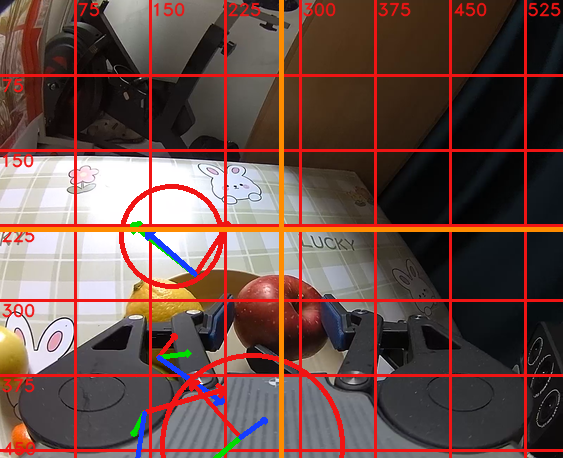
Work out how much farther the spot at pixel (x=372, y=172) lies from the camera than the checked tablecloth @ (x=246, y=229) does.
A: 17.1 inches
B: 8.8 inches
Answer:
B
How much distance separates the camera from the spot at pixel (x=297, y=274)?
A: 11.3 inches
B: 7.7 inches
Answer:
A
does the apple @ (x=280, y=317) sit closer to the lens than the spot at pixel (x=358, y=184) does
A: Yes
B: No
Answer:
A
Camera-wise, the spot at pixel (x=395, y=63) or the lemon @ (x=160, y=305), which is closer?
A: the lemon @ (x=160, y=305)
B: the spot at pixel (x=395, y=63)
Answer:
A
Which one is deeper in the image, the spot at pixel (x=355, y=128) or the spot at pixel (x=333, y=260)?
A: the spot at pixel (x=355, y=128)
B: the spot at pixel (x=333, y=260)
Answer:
A
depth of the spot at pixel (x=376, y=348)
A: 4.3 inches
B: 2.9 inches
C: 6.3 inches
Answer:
B
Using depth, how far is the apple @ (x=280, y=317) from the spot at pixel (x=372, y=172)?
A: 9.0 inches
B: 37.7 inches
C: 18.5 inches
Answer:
C
